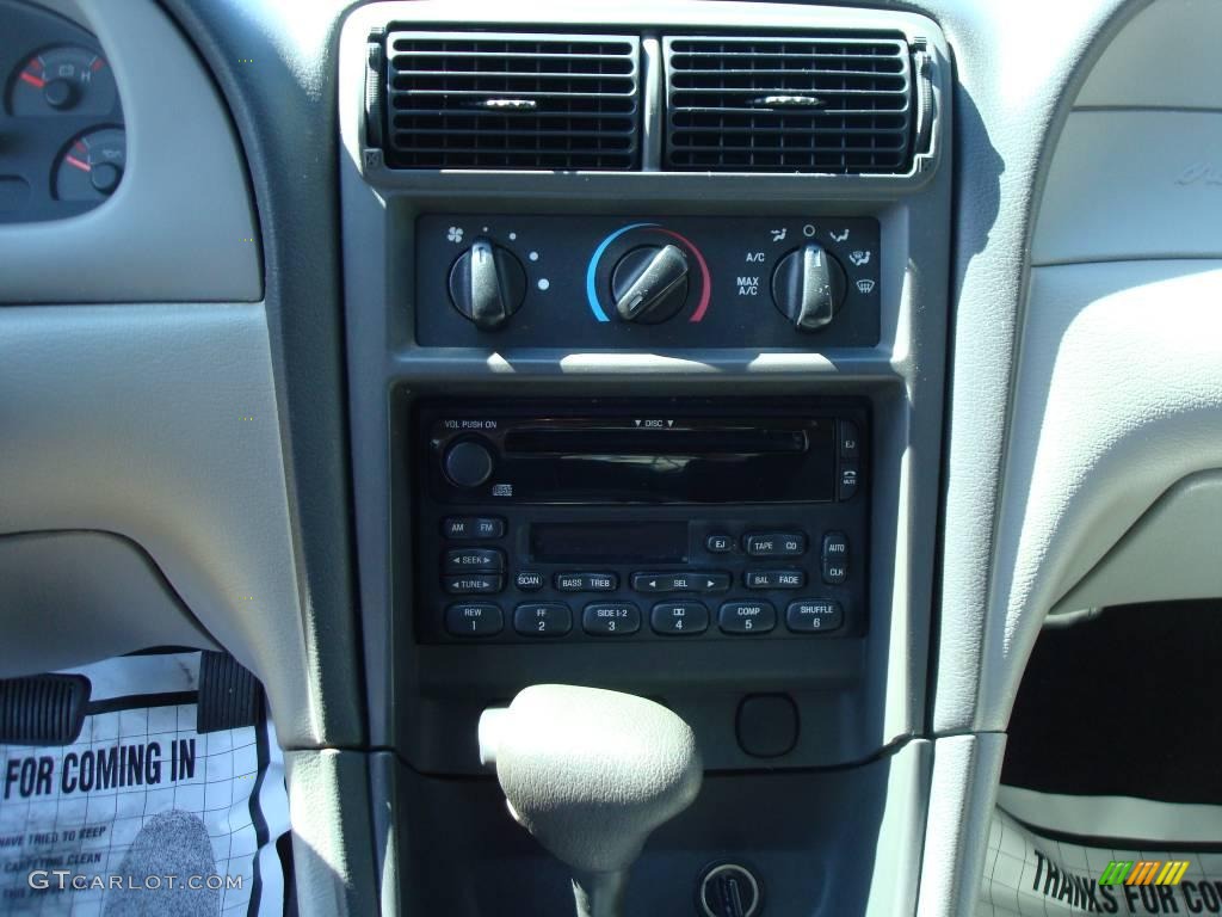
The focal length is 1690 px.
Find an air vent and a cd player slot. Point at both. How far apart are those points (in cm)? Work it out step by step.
Air vent: at (511, 102), depth ≈ 64.9 cm
Cd player slot: at (654, 443), depth ≈ 70.2 cm
Gap in the image plane ≈ 14.2 cm
Depth gap = 70.2 − 64.9 = 5.3 cm
Total distance = √(gap in the image plane² + depth gap²) = √(14.2² + 5.3²) = 15.2 cm
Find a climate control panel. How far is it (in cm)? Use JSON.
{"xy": [649, 281], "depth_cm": 66.3}
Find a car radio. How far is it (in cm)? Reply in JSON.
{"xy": [643, 521], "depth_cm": 70.5}
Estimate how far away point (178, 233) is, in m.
0.660
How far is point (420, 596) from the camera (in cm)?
70.0
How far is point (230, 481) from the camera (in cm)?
67.0
